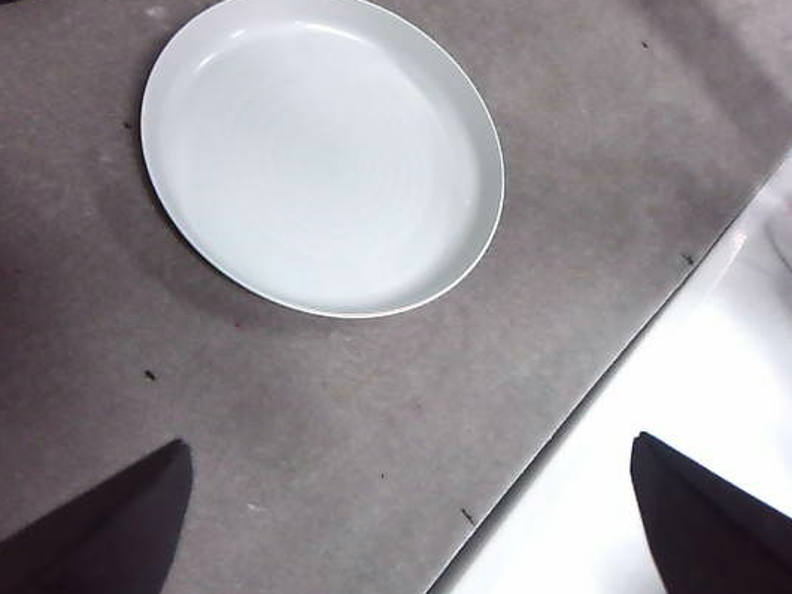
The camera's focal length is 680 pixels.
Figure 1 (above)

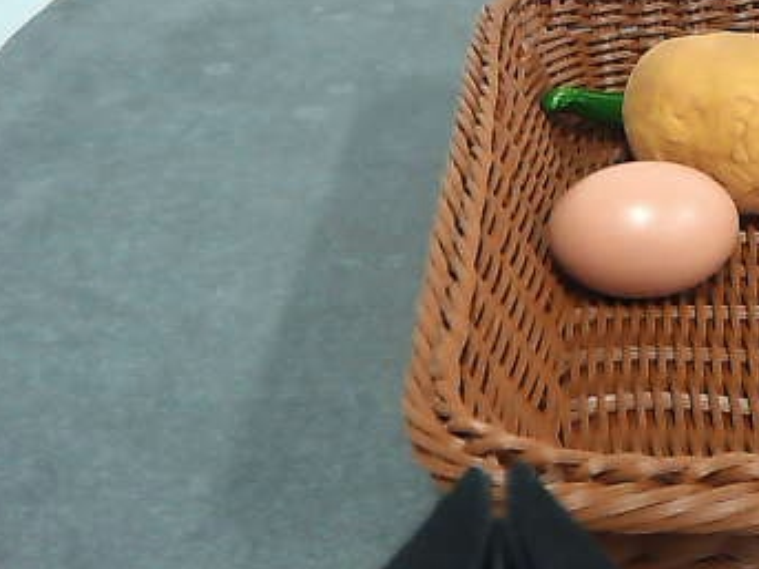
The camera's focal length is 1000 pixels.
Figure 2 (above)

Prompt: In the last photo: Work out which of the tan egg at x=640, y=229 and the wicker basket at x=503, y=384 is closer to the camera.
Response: The wicker basket.

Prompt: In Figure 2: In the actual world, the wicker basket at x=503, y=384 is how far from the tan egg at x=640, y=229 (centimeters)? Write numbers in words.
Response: Eight centimetres.

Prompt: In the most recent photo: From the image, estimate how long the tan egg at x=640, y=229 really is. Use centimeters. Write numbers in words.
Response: Six centimetres.

